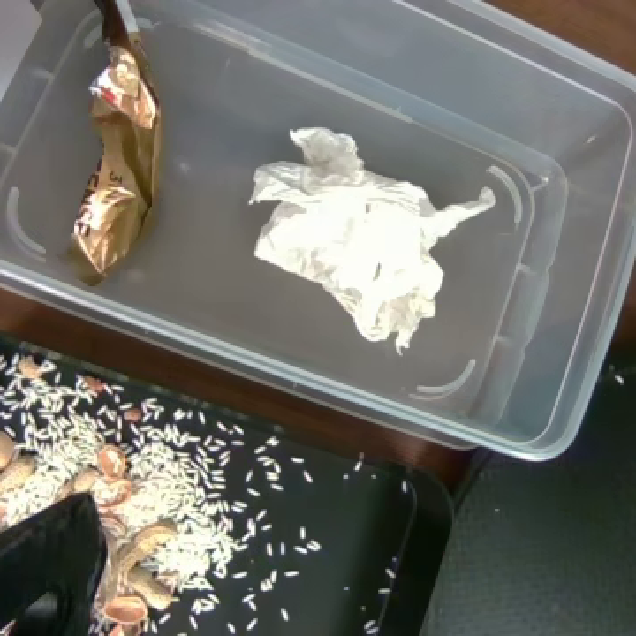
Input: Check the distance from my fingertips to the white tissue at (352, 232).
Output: about 217 mm
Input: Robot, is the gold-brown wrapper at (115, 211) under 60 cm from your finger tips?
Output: yep
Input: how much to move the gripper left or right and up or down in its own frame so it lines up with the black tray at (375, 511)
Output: 6 mm left, then 170 mm down
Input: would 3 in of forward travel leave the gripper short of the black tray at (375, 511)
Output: yep
